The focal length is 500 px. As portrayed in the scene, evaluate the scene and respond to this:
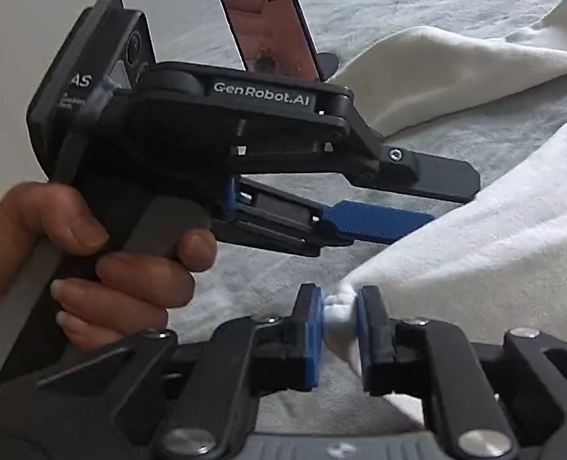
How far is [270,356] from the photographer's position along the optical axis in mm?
97

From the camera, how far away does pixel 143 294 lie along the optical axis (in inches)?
7.36

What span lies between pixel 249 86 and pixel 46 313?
116mm

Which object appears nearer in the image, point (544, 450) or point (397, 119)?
point (544, 450)

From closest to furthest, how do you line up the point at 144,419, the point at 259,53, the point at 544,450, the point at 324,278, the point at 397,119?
1. the point at 544,450
2. the point at 144,419
3. the point at 324,278
4. the point at 397,119
5. the point at 259,53

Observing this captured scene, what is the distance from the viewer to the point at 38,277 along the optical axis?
7.22 inches

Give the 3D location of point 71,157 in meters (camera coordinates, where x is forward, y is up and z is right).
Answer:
(0.186, 0.027, -0.084)

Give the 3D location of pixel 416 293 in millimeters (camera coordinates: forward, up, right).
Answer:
(167, -22, 45)

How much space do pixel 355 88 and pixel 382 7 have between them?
0.242m

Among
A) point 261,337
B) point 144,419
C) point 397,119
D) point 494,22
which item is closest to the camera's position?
point 144,419

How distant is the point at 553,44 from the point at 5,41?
59.58 inches

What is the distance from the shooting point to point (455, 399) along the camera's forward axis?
68mm

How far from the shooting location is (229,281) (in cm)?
31.8

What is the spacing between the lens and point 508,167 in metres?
0.260

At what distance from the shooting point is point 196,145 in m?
0.174

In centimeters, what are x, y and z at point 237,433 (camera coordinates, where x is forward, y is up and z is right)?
(6.6, -2.8, -0.7)

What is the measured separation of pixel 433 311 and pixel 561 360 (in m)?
0.088

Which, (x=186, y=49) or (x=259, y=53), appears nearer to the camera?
(x=259, y=53)

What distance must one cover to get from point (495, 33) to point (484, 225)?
0.254 metres

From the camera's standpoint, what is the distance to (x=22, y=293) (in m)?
0.182

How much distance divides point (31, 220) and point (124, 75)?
0.073m

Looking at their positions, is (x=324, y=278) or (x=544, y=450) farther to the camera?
(x=324, y=278)

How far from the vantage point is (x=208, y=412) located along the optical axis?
6.8cm
